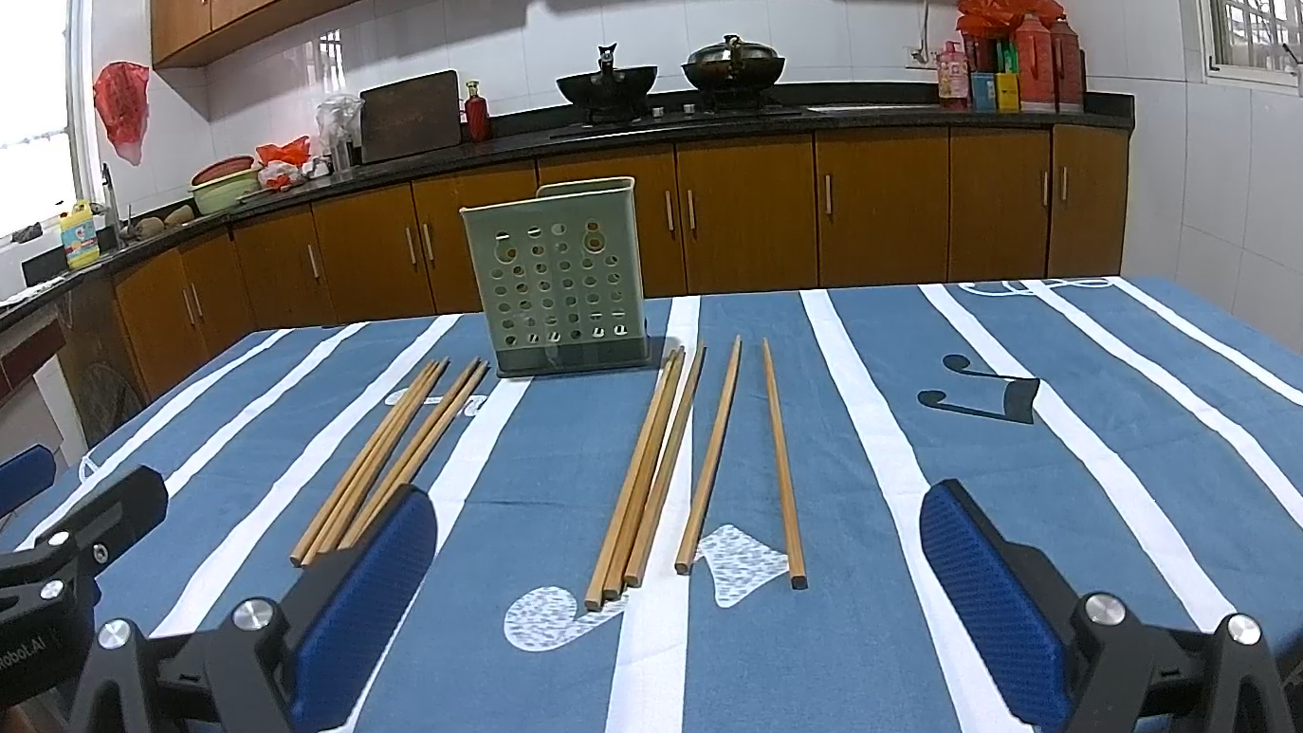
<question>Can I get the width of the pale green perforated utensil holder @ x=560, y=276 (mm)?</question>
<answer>132 mm</answer>
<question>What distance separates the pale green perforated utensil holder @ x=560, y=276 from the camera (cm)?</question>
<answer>43.9 cm</answer>
